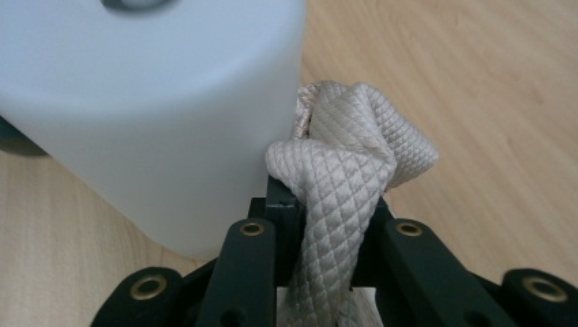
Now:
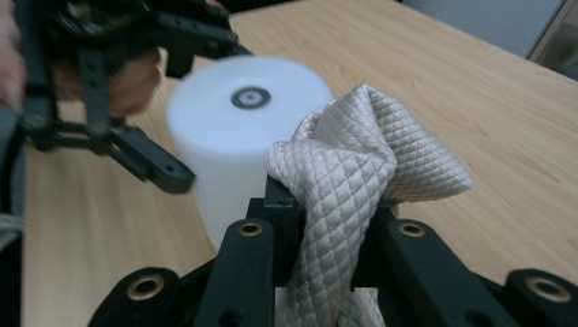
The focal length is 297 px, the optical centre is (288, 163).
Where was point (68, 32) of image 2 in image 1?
out of view
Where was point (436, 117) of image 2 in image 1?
[478, 70]
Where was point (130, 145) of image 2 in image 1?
moved
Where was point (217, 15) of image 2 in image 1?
moved
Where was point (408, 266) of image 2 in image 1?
on the gripper
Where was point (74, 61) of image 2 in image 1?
out of view
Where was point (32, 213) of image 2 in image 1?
out of view
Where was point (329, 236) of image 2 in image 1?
moved
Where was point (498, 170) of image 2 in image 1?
[547, 155]
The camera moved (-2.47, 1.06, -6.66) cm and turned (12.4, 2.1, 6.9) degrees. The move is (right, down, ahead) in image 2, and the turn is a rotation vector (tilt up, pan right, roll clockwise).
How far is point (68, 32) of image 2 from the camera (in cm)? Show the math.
In image 1: out of view, so can't triangulate
Depth by eye ≈ 14.3 cm
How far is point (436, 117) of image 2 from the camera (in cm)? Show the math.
In image 1: (478, 70)
Lens distortion: small
Without the rotation = (478, 70) rotated by (-12.4, -2.1, -6.9) degrees = (446, 118)
Shift in x = 446 - 436 = 10 px
Pixels from centre = 446 - 288 = 158 px
Depth = (focal length · move right - pixels from centre · move ahead) / shift = (297 · (-2.47) - 158 · (-6.66)) / 10 = (-733.59 - (-1052.28)) / 10 = 318.69 / 10 = 31.9 cm
